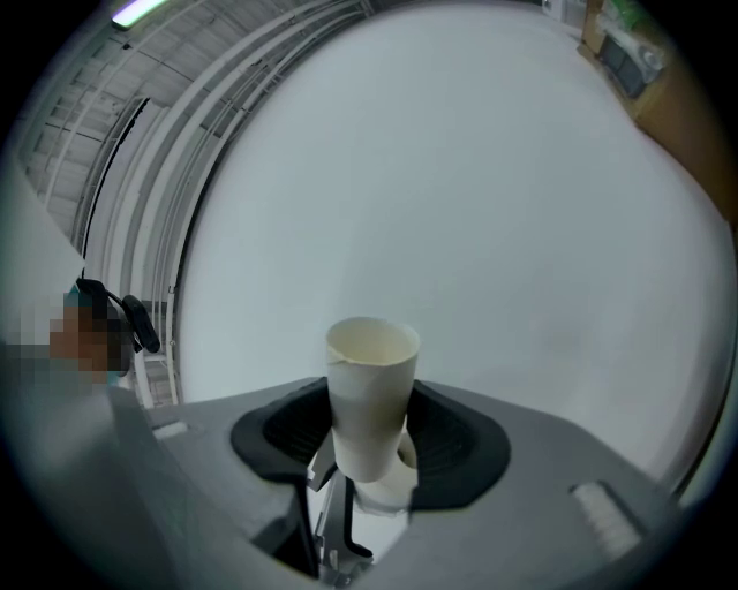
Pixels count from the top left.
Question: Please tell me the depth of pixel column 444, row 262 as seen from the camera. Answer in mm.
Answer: 238 millimetres

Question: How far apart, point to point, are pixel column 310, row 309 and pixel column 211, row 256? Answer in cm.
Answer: 71.0 centimetres

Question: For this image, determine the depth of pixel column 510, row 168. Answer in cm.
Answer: 20.0 centimetres

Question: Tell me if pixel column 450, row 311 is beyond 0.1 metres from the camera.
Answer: Yes

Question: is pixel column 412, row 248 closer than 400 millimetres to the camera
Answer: Yes

